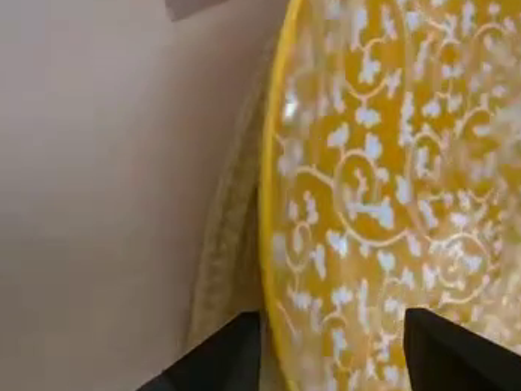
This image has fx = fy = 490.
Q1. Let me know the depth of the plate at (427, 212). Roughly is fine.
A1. Around 6 inches.

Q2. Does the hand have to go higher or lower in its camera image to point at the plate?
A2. Up.

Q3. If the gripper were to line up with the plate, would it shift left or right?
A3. Right.

